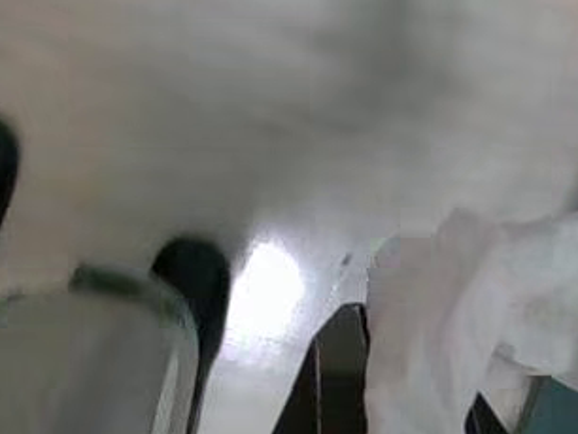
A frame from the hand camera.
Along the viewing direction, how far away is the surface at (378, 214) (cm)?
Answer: 63.0 centimeters.
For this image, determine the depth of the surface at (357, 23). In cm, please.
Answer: 61.4 centimeters.
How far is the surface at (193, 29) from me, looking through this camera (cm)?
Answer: 60.9 centimeters.
